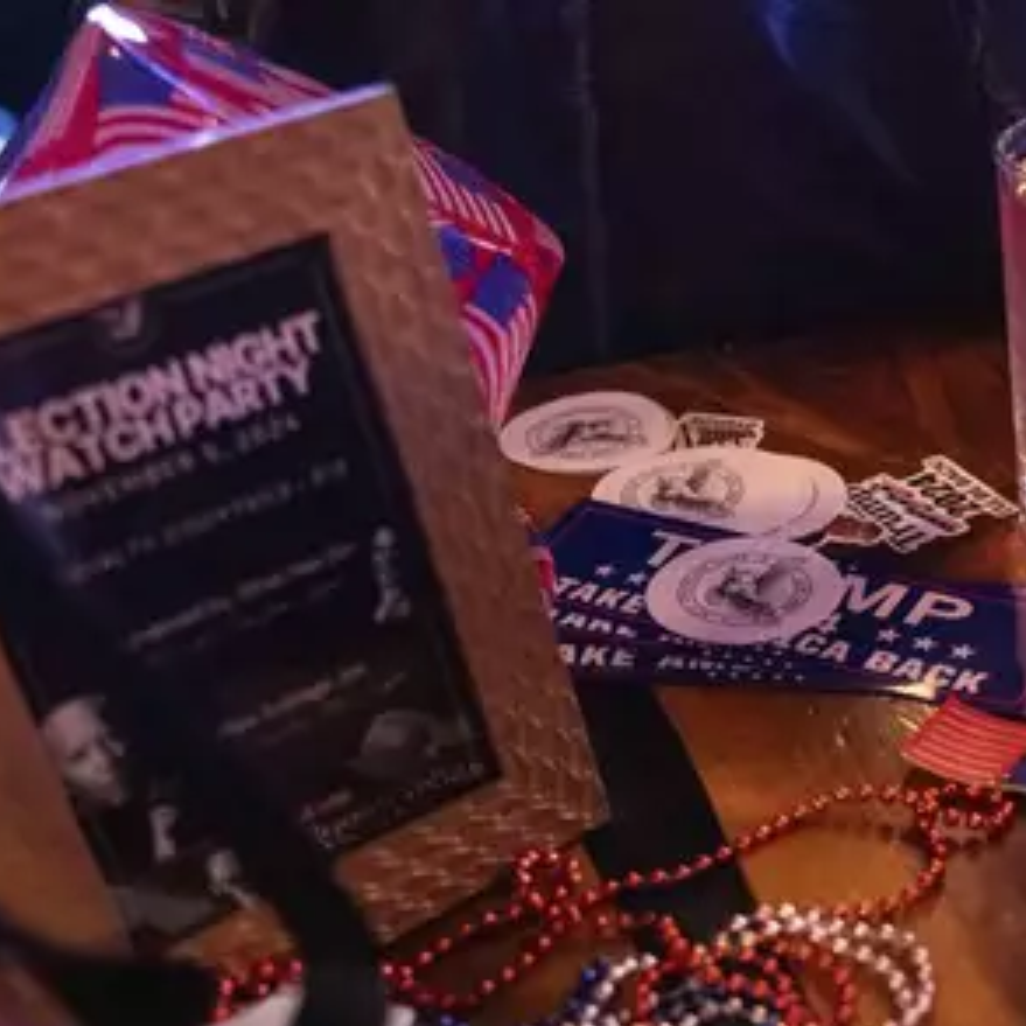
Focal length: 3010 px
How far away from the viewer does the framed sign seen at 222,534 sit? Roughly is fine.
34 inches

